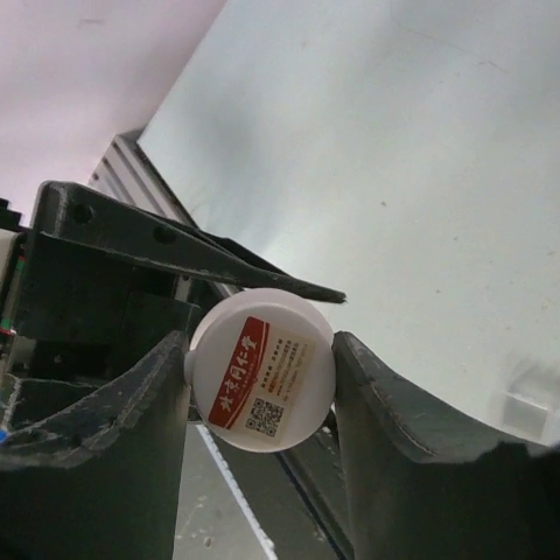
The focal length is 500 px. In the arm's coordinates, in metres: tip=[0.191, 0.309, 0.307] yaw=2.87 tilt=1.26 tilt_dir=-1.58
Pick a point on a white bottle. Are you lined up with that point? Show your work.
White bottle: at (259, 361)
Going straight down, the gripper lands at: (263, 339)
Offset right in the picture ~ 0.007 m
Offset up in the picture ~ -0.009 m
Picture right, in the arm's axes = (cos(yaw), sin(yaw)) = (cos(2.87), sin(2.87)) = (-0.963, 0.268)
Picture up, in the arm's axes = (-sin(yaw), cos(yaw)) = (-0.268, -0.963)
Move = offset right * picture right + offset up * picture up = 0.007 * (-0.963, 0.268) + (-0.009) * (-0.268, -0.963) = (-0.004, 0.011) m
New position = tip + move = (0.191, 0.309) + (-0.004, 0.011) = (0.187, 0.320) m
Distance to move = sqrt((-0.004)**2 + 0.011**2) = 0.012 m
Lined up (within 0.02 m)? 0.012 < 0.02, so yes
